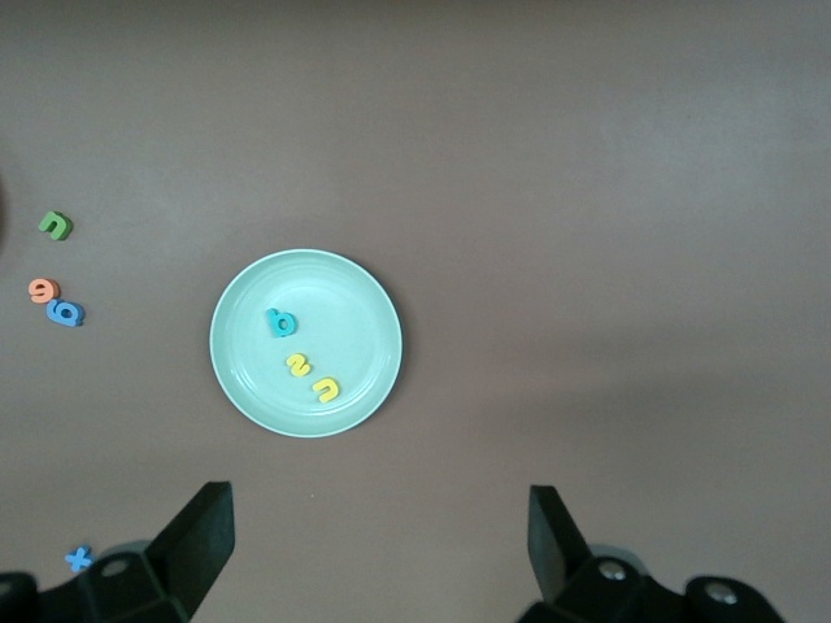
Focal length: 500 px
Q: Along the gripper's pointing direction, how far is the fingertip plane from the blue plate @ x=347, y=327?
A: 37.8 cm
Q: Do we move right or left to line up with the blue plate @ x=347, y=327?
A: left
